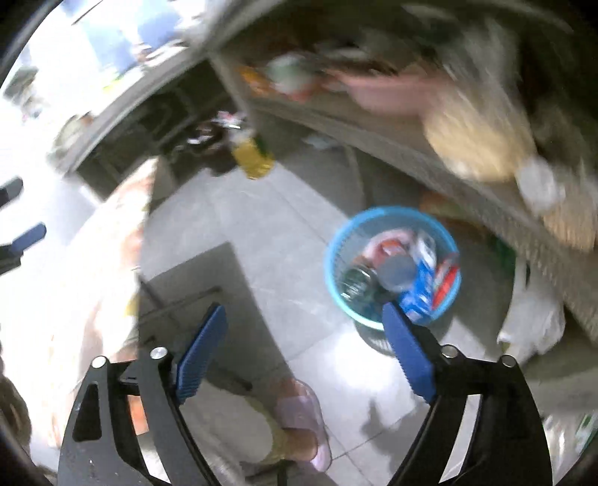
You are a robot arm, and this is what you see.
Of the spot at pixel [478, 301] and the spot at pixel [211, 195], which lies nearer to the camera? Answer in a sentence.

That would be the spot at pixel [478, 301].

Looking at this photo, is the spot at pixel [352, 441] farther from the camera than the spot at pixel [400, 100]?

Yes.

Is the spot at pixel [410, 201] less than 0.29 metres away from where the picture was taken?

No.

Measure the spot at pixel [410, 201] to the spot at pixel [352, 322], straight line. Answer in a sentence.

It's about 0.430 metres.

In this picture, how far from the camera is the spot at pixel [344, 246]? Tell me briefly.

Around 0.480 metres.

From where this photo was taken, how far away is the spot at pixel [352, 322]? Tell me briefly.

Somewhere near 0.568 metres.

How far from the spot at pixel [478, 301] is the spot at pixel [352, 441]? Tell me briefly.

Just about 0.469 metres.

